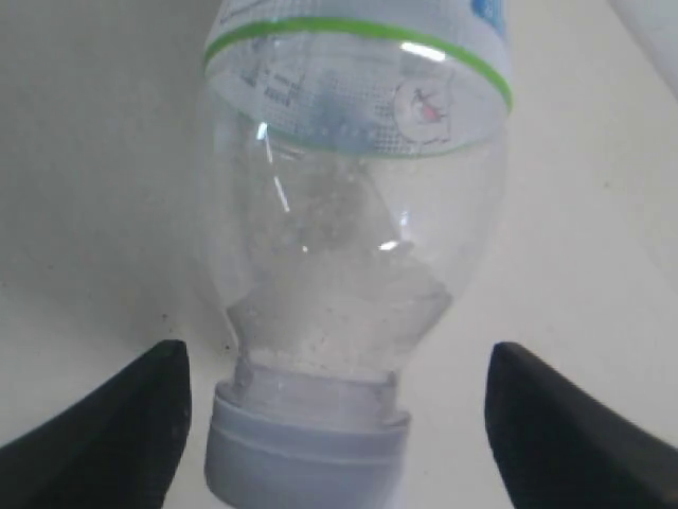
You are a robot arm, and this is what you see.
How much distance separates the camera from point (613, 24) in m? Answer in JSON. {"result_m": 0.191}
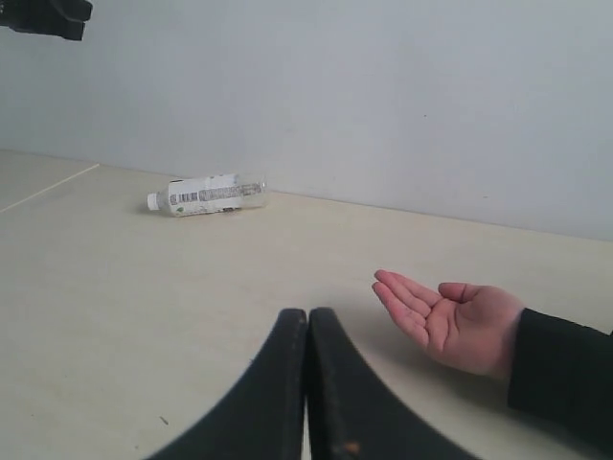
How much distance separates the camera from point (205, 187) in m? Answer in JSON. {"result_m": 0.824}
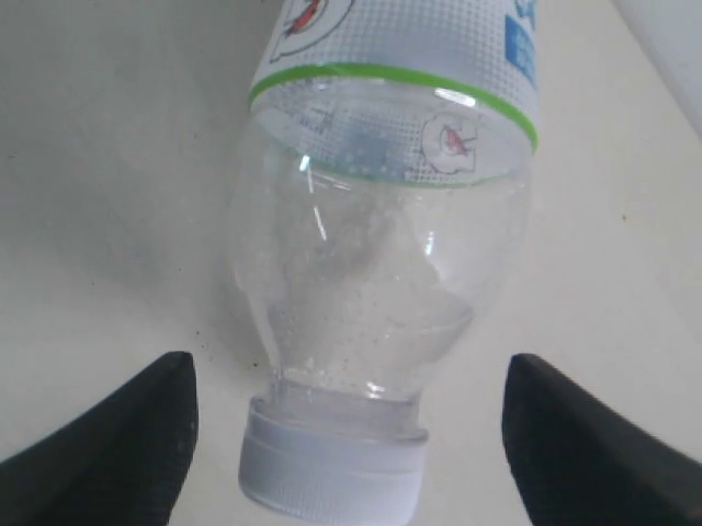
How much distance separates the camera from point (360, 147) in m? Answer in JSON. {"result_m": 0.108}
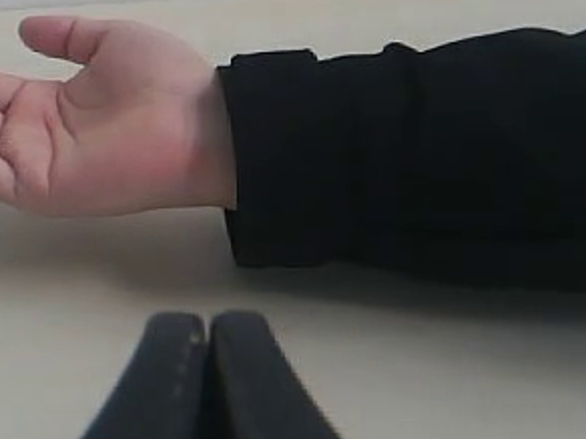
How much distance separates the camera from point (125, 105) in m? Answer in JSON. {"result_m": 0.382}
